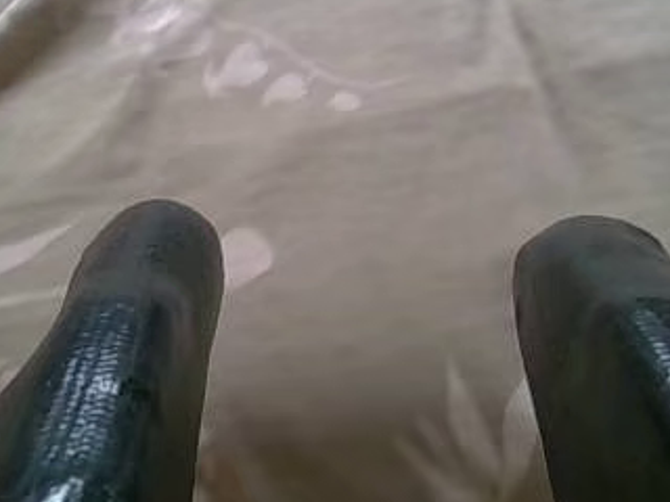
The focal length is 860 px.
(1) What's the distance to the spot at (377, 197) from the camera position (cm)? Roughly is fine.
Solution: 28 cm.
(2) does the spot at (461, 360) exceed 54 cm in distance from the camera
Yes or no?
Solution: No.
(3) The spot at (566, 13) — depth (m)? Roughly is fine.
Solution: 0.30 m.
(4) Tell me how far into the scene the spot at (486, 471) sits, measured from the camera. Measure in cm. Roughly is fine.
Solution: 26 cm.
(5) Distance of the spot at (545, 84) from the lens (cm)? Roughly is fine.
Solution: 29 cm.
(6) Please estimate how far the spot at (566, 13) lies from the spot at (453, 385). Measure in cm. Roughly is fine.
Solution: 14 cm.
